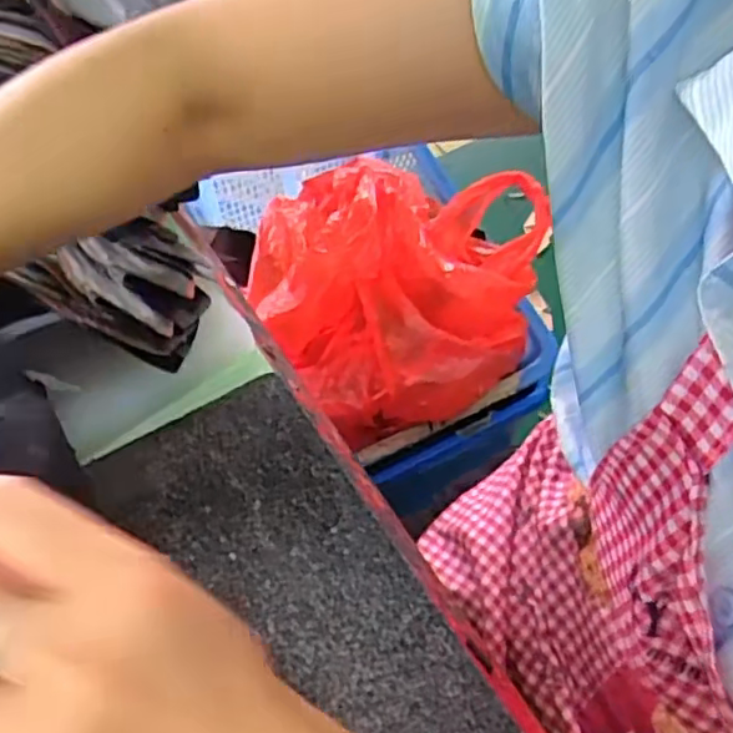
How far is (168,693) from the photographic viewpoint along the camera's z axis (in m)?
0.189

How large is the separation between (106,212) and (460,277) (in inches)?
15.81

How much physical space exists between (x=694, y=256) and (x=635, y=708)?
10.62 inches

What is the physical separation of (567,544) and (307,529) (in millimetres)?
159

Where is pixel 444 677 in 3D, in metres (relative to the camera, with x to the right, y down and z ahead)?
(0.038, 0.151, 0.365)

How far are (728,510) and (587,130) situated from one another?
145 mm

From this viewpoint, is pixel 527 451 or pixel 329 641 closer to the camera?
pixel 329 641

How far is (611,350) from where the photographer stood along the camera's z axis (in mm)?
302

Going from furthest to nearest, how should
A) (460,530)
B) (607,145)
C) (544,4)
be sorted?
(460,530), (607,145), (544,4)

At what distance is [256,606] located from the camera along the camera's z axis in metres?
0.389

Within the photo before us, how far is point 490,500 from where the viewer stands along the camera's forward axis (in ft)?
1.675

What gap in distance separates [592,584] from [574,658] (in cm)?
5.2

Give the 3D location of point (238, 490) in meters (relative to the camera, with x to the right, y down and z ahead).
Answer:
(-0.072, 0.070, 0.426)

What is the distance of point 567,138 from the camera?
0.845 ft

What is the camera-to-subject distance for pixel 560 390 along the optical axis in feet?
1.422

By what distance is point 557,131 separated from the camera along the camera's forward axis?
0.838 ft

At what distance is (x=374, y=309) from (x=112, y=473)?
11.66 inches

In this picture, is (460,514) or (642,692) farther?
(460,514)

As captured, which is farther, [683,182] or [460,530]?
[460,530]

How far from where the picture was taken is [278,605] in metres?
0.389

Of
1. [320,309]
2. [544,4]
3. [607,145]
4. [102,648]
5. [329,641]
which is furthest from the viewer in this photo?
[320,309]

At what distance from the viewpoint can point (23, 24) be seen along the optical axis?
21.18 inches

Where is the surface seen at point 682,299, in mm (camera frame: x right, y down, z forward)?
(111, -23, 265)
